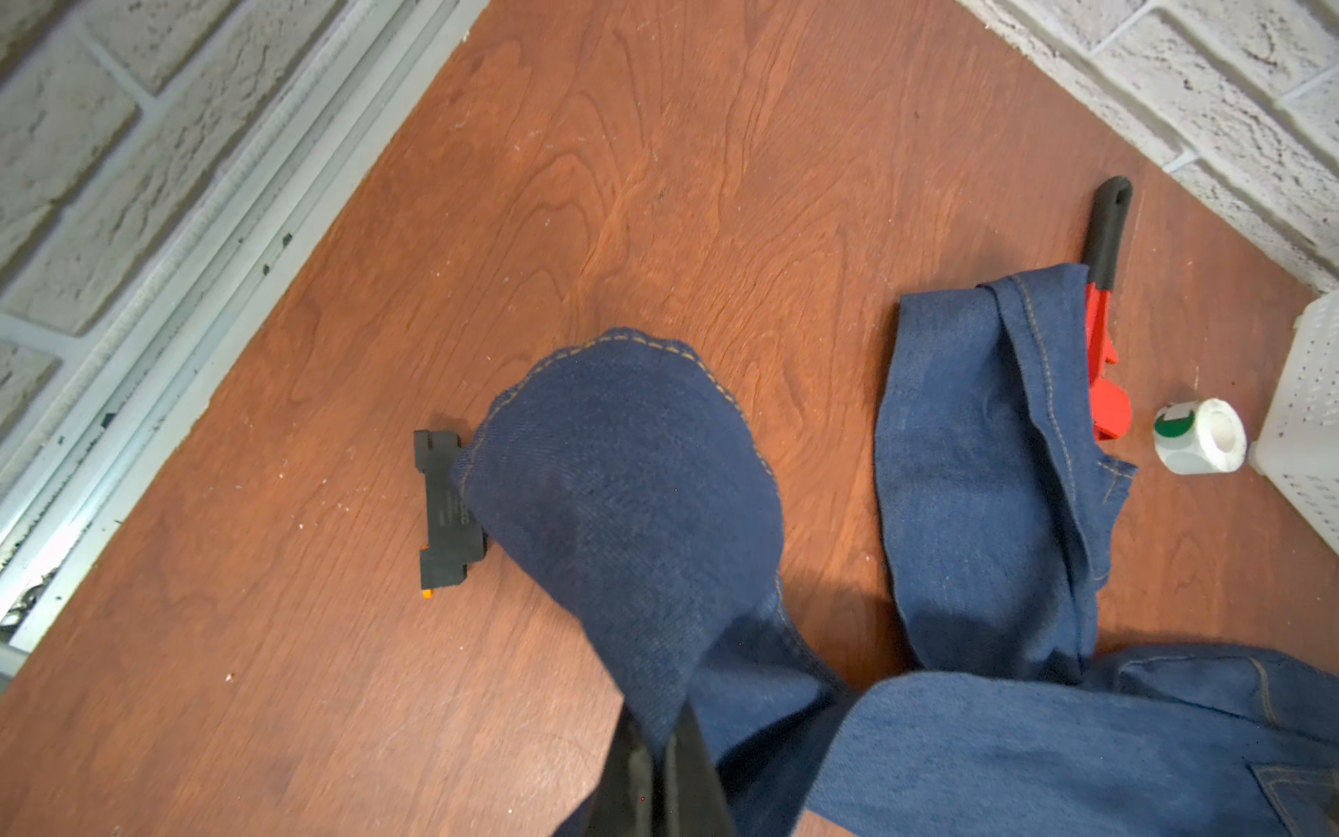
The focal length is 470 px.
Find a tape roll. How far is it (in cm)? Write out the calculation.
Position in the image: (1197, 428)
Opposite edges: (1198, 402), (1202, 473)
Apparent span = √((1202 − 1198)² + (473 − 402)²) = 71 px
Real span ≈ 5.2 cm
Distance from the camera = focal length × real span ÷ apparent span = 470 × 5.2 ÷ 71 = 34.4 cm
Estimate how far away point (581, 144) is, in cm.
29.6
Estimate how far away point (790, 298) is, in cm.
31.8
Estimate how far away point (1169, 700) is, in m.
0.33
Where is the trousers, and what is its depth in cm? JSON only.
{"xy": [973, 451], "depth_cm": 33.1}
